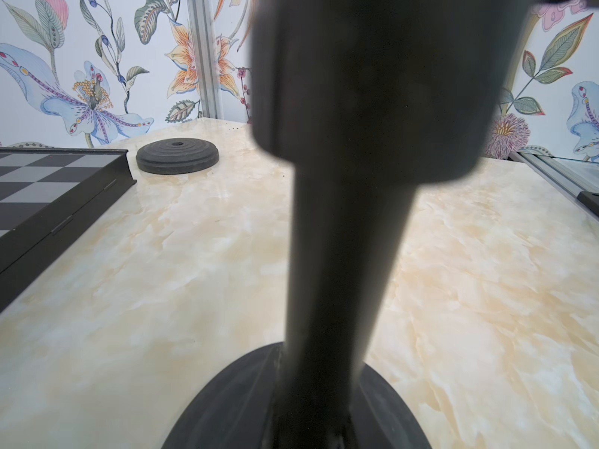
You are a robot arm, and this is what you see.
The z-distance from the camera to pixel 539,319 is 0.172 m.
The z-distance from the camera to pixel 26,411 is 0.123 m.
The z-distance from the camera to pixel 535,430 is 0.120 m.
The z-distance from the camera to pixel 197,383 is 0.134 m.
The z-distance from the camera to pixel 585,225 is 0.280 m.
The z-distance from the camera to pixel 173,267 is 0.203 m.
